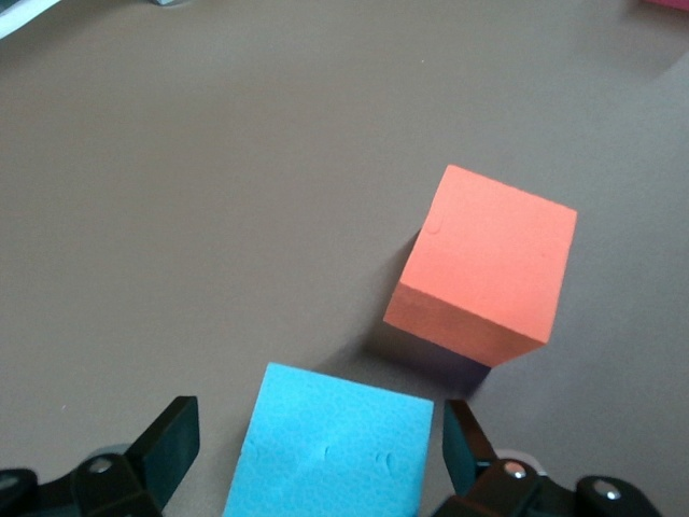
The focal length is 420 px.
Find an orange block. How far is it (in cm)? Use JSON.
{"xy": [484, 269], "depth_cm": 16.4}
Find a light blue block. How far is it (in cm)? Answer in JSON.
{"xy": [335, 448], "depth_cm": 13.6}
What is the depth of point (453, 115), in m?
0.27
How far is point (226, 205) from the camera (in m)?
0.24
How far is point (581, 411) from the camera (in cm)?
20.2
